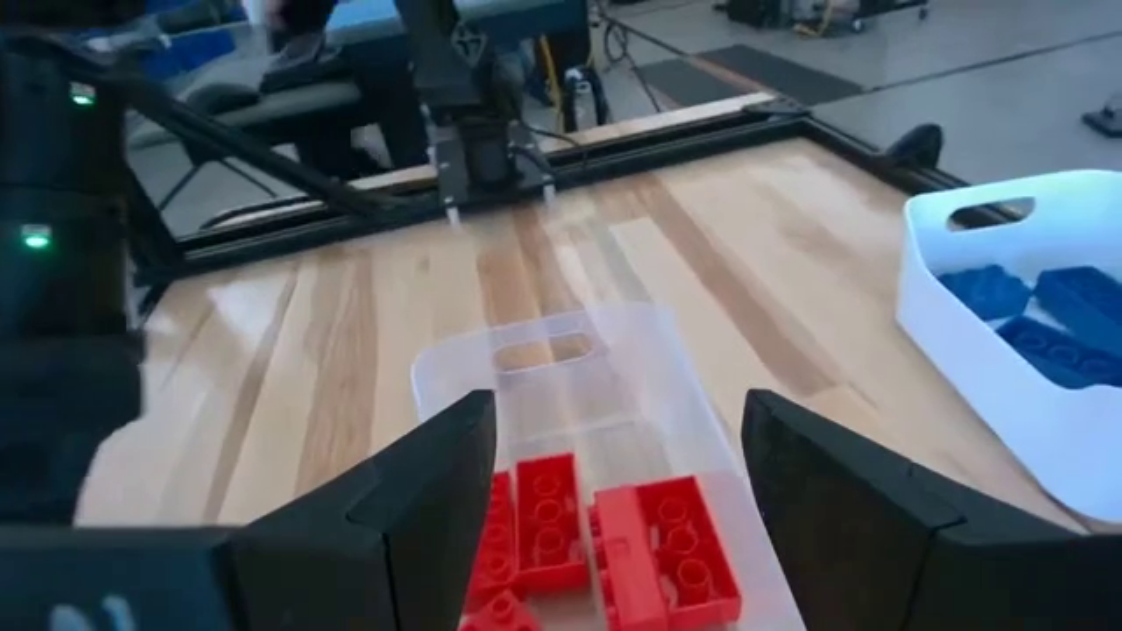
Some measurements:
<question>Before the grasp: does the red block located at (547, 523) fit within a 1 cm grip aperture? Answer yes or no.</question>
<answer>no</answer>
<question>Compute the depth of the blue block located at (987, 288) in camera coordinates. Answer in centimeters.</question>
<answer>36.5</answer>
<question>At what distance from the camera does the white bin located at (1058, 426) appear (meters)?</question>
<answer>0.255</answer>
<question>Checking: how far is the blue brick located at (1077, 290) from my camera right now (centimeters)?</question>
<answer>34.3</answer>
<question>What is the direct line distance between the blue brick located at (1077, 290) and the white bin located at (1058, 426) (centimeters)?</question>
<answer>14.1</answer>
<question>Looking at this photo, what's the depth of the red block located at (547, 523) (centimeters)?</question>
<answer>27.0</answer>
